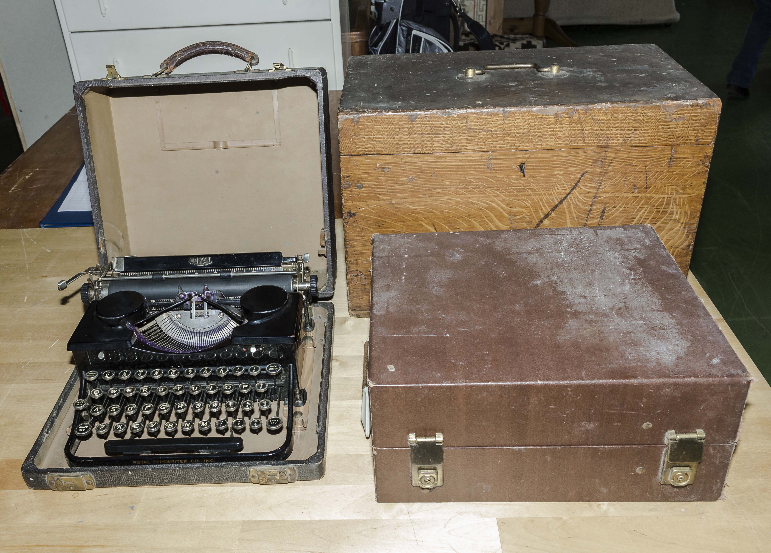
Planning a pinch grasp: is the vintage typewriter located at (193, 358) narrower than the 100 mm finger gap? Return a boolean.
false

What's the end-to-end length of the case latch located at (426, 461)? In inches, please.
approx. 1.9 in

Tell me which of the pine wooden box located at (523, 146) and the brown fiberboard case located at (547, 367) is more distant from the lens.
the pine wooden box

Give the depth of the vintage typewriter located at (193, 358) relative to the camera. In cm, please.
approx. 96.1 cm

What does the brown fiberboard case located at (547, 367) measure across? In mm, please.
approx. 349 mm

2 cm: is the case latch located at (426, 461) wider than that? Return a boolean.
true

